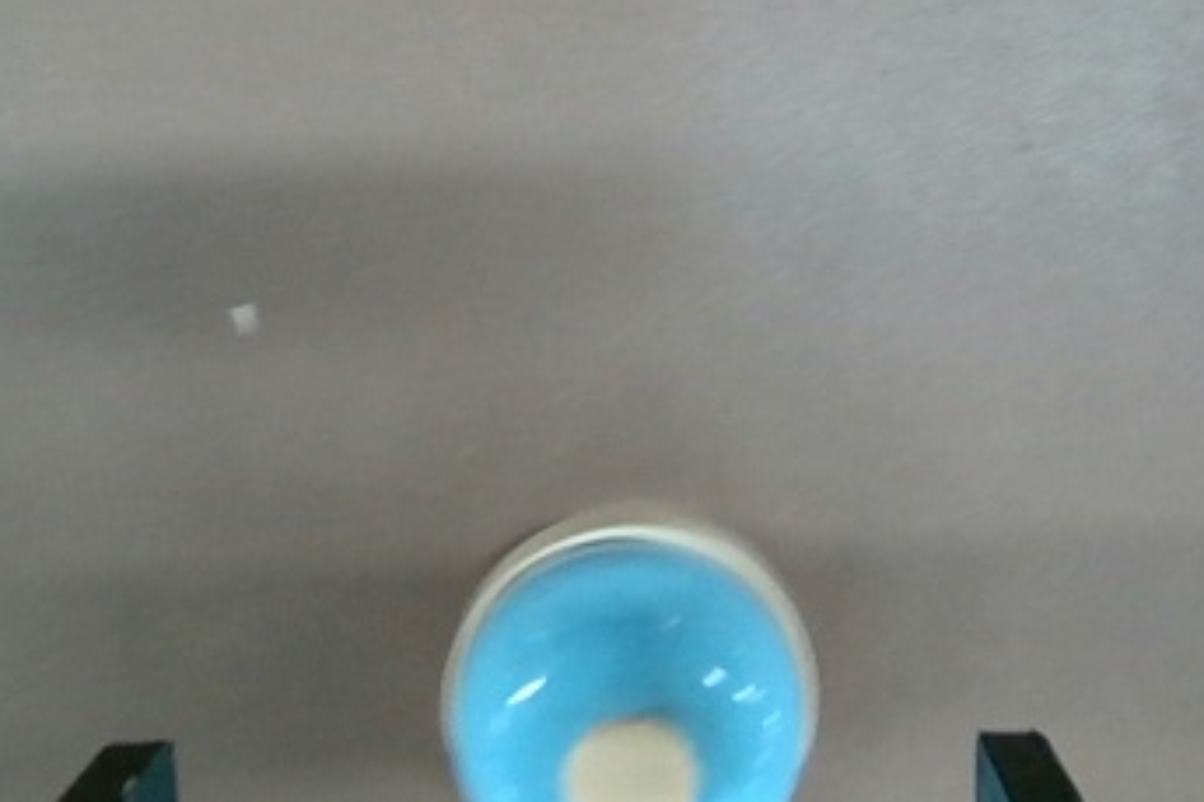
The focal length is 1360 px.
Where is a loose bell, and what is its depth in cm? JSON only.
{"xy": [631, 709], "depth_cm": 20.5}
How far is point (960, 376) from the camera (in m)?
0.24
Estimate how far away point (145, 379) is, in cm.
23.8
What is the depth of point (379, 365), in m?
0.24
